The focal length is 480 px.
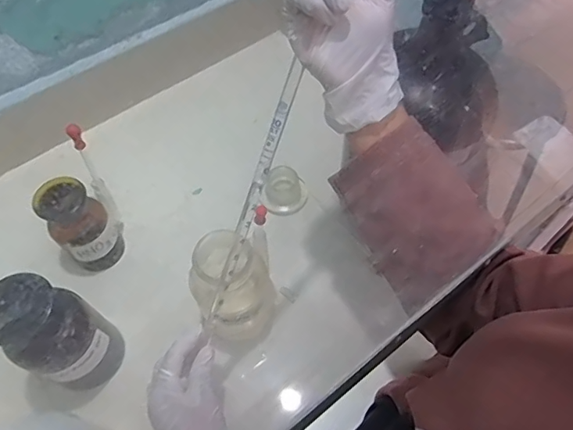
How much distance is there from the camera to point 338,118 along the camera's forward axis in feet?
1.257

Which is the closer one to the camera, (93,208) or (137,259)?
(93,208)

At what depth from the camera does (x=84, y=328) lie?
51.4cm

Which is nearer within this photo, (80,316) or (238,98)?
(80,316)

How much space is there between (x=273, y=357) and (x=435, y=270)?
0.274 metres

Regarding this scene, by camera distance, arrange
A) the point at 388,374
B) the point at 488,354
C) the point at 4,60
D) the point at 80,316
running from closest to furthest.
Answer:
the point at 488,354
the point at 80,316
the point at 388,374
the point at 4,60

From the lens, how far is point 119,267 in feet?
2.210

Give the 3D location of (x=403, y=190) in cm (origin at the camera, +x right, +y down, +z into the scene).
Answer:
(9.7, -2.0, 39.1)

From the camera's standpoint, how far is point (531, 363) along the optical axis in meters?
0.269

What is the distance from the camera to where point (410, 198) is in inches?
15.33

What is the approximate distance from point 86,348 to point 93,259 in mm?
135

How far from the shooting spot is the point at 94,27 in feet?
2.264

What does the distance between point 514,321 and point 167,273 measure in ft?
1.657

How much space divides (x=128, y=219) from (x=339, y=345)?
1.126 ft

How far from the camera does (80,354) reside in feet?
1.666

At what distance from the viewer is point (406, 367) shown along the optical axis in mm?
572

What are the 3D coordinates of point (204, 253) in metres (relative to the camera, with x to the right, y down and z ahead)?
(-0.081, 0.038, 0.481)

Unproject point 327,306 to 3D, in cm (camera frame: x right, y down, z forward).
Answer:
(5.4, 11.9, 62.0)

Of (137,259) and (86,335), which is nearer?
(86,335)

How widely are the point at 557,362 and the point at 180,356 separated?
330mm

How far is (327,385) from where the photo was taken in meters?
0.582

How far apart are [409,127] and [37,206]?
40.8 centimetres

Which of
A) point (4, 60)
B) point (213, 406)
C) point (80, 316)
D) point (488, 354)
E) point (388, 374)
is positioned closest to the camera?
point (488, 354)
